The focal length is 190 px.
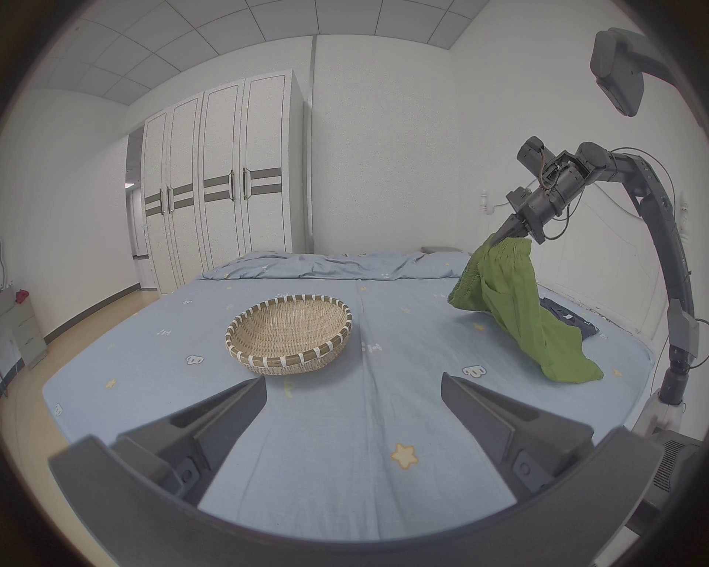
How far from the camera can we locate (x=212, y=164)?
1.125 metres

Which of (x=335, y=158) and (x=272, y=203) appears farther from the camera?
(x=335, y=158)

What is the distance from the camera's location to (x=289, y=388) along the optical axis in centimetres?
30.4

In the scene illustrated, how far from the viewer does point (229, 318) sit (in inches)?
20.78

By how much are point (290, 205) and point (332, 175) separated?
662 mm

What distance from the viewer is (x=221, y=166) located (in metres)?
1.141

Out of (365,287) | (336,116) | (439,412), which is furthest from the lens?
(336,116)

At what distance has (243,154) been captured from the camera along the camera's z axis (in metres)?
1.133

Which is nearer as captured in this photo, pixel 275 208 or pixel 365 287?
pixel 365 287

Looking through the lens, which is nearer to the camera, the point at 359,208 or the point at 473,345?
the point at 473,345

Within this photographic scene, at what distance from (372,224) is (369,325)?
5.024ft

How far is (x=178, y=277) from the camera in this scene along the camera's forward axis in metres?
1.399

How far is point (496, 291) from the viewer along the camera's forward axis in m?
0.307

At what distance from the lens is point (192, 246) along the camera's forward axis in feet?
4.336

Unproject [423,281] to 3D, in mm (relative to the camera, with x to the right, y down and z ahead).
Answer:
(329, -13, 887)

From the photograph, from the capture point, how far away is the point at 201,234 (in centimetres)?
129.9

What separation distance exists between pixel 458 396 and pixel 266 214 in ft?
5.007

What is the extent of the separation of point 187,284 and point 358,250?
4.912 ft

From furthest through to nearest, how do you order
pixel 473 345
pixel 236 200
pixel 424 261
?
pixel 236 200, pixel 424 261, pixel 473 345

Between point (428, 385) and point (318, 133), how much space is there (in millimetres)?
2115

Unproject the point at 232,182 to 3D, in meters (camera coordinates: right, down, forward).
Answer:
(-0.927, -0.766, 1.195)

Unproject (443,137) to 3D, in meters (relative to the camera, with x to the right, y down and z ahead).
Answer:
(0.927, -1.535, 1.597)

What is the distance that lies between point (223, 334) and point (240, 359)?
0.248 m
